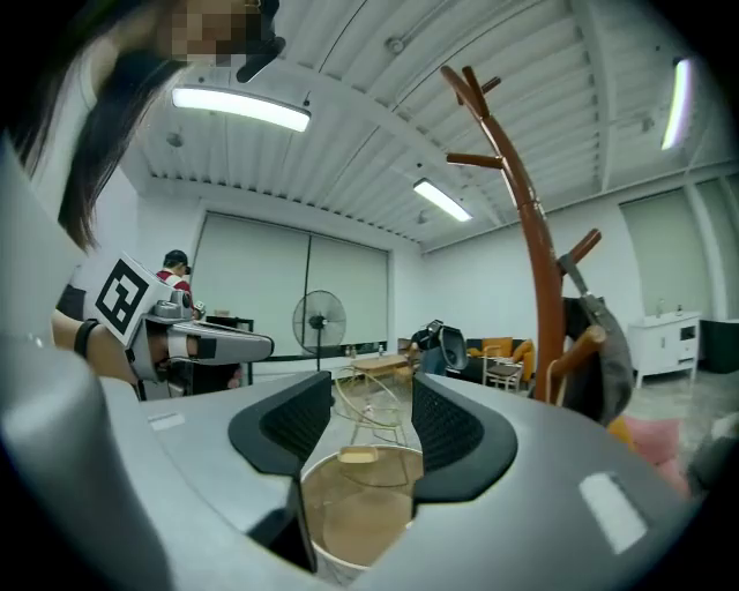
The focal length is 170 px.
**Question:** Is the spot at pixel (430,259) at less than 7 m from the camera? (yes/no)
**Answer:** Yes.

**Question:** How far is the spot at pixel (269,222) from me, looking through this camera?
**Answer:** 241.4 cm.

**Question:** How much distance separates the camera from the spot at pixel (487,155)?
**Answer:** 146.3 cm.

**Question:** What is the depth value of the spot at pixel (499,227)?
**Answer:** 266.6 cm.

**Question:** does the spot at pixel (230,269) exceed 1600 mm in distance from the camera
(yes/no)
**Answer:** Yes.

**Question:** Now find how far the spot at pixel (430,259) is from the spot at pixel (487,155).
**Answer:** 262.1 cm.

